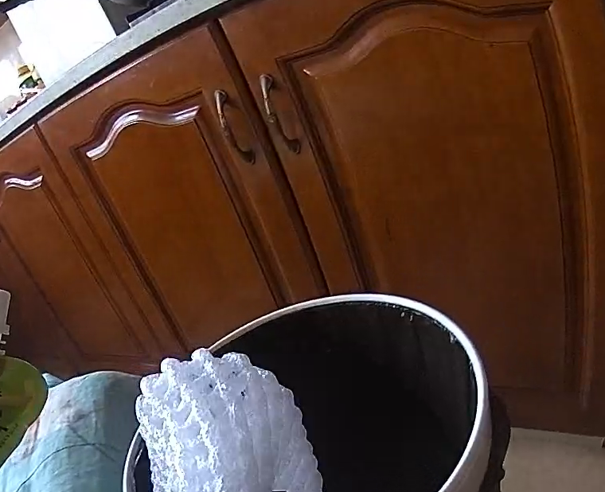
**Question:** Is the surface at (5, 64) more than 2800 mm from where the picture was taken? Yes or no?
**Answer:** No

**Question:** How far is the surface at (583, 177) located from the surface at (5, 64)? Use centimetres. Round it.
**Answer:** Just about 183 cm.

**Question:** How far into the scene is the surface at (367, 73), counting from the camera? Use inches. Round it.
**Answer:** Depth: 22 in.

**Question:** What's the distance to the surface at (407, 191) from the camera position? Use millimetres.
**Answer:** 610 mm from the camera.

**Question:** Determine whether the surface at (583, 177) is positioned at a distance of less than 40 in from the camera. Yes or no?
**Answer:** Yes

